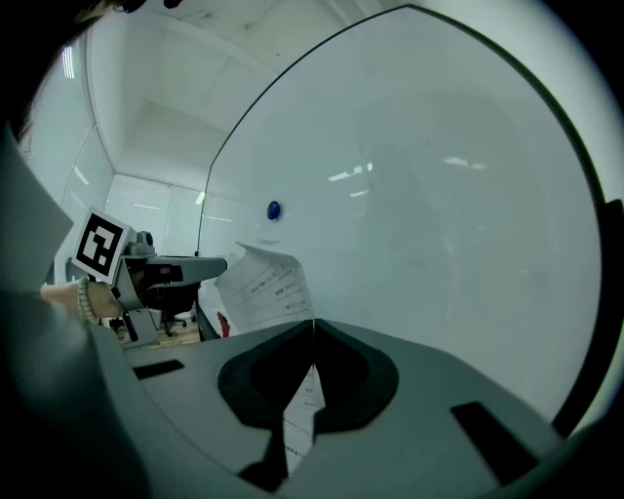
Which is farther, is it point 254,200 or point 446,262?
point 254,200

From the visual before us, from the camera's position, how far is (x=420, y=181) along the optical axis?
0.324ft

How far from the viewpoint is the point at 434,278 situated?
8.9cm

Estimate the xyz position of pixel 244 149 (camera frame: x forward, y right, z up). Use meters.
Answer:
(0.375, -0.210, 0.301)

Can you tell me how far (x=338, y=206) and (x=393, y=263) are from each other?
7.8 cm

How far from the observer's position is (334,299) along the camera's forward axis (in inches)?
5.55

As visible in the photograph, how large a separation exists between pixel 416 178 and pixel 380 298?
105mm

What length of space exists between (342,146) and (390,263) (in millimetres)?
140

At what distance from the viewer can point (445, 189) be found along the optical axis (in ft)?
0.28

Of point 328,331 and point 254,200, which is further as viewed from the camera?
point 254,200

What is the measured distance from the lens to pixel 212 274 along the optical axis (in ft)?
0.55

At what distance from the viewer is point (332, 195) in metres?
0.15

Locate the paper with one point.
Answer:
[260, 284]

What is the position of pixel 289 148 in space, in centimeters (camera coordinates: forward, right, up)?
(21.9, -4.1, 16.8)

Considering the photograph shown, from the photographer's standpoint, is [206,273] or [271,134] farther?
[271,134]

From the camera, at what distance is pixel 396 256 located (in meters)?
0.11

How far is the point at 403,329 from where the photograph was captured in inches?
3.87

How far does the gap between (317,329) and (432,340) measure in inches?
3.51
